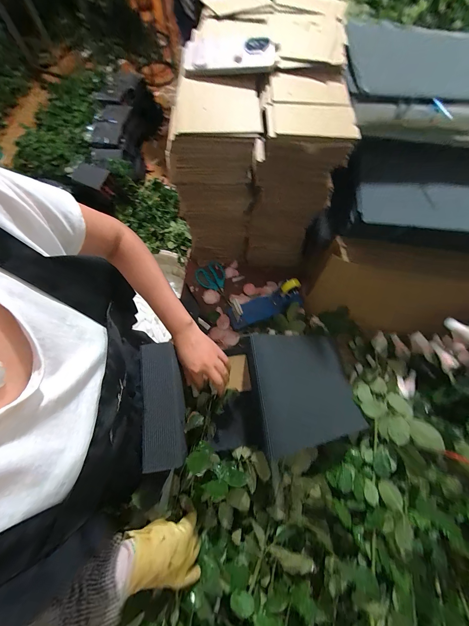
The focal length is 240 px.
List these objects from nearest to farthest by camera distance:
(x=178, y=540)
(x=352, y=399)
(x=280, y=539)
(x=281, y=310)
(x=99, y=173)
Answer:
(x=178, y=540) → (x=280, y=539) → (x=352, y=399) → (x=281, y=310) → (x=99, y=173)

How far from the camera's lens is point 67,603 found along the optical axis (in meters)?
0.30

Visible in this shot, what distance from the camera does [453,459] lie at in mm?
474

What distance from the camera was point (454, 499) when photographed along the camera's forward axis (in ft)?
1.61

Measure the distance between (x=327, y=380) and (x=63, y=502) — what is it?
0.53 m

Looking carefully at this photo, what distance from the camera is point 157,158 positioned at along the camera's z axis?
208.3 cm

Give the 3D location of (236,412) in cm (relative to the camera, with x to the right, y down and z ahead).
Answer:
(0.6, 23.0, 57.9)

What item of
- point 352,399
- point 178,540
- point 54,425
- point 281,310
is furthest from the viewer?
point 281,310

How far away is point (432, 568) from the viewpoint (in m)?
0.48

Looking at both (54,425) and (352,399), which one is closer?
(54,425)

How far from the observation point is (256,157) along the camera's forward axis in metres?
0.44

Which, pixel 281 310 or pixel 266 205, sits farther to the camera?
pixel 281 310

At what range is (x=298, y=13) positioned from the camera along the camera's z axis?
0.47 metres

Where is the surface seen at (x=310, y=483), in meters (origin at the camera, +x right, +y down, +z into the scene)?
(0.152, 0.338, 0.501)

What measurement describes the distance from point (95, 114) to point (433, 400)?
2.31 m

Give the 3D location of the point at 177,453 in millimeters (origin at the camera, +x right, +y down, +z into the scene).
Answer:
(-97, 236, 421)

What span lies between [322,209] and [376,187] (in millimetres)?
105

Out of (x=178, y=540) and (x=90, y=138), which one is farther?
(x=90, y=138)

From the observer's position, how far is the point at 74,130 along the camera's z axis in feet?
5.07

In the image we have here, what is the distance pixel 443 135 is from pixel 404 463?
0.66 m

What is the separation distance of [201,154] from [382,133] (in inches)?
14.83

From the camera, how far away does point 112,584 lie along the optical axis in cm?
32.3

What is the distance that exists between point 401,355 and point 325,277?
0.904ft
